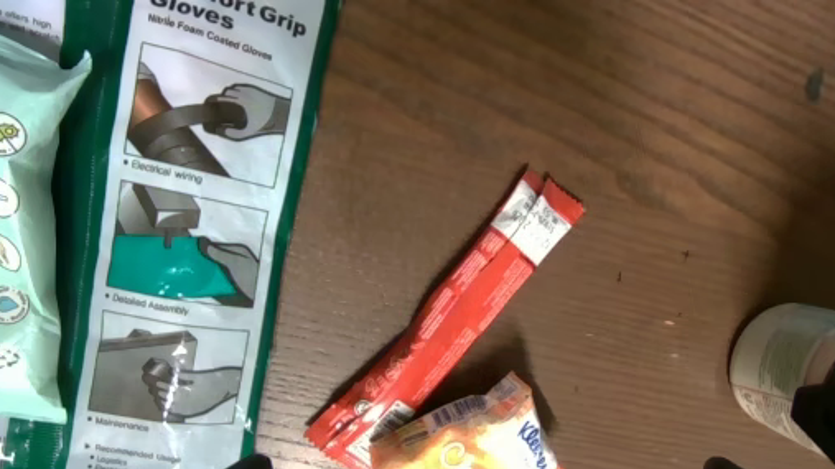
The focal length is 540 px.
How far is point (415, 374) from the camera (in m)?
0.229
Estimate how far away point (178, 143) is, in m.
0.188
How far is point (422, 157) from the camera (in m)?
0.228
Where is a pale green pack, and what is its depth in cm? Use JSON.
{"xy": [13, 91], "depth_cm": 15.7}
